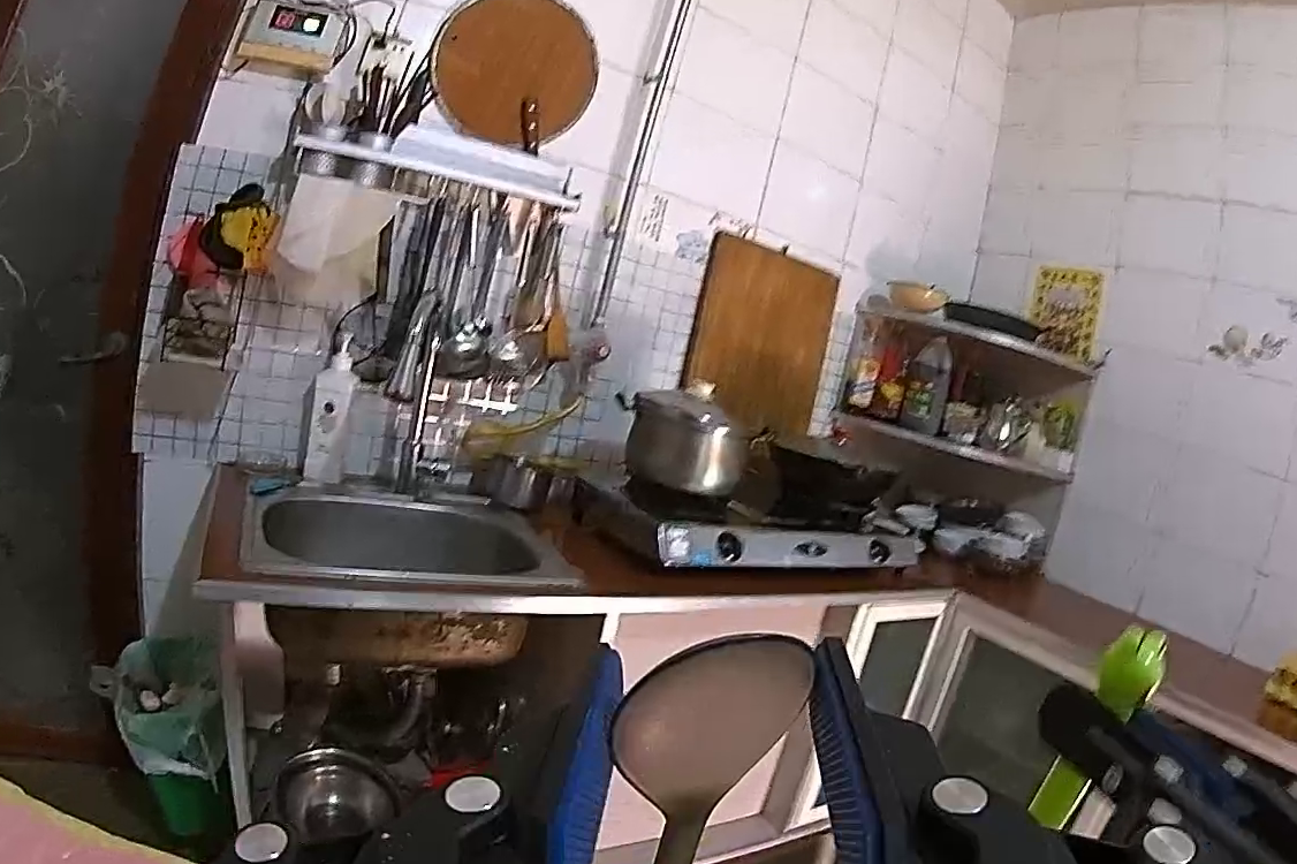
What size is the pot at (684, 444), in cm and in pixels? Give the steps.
Physical size ≈ 25.2 cm
Edges: (624, 449), (755, 435)
Size in pixels = √((755 - 624)² + (449 - 435)²) = 132 px
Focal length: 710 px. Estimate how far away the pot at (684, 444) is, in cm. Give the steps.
Distance from the camera = focal length · physical size / size in pixels = 710 · 25.2 / 132 = 135.5 cm
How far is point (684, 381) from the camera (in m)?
1.71
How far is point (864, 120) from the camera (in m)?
1.84
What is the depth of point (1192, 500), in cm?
164.7
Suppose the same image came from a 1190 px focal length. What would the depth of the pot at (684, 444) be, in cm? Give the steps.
Distance from the camera = focal length · physical size / size in pixels = 1190 · 25.2 / 132 = 227.2 cm
